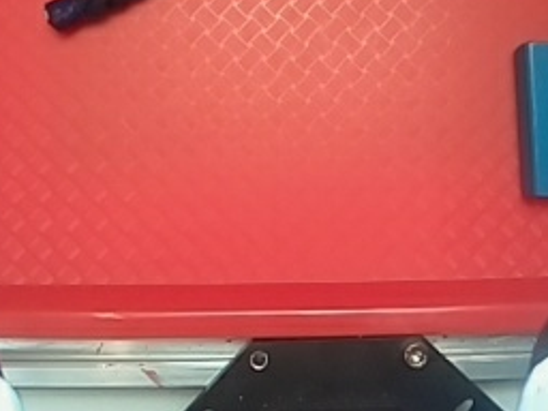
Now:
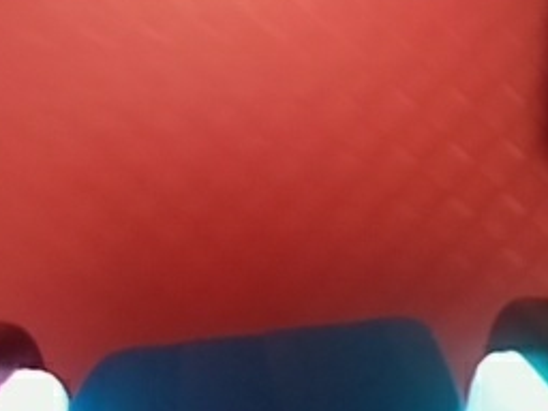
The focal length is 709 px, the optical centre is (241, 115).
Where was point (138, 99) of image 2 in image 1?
out of view
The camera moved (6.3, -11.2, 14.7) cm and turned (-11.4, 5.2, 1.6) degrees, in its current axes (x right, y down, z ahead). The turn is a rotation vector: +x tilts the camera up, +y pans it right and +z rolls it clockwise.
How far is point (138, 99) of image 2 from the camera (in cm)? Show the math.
Match in image 1: out of view, so can't triangulate
Estimated depth ~ 15.0 cm
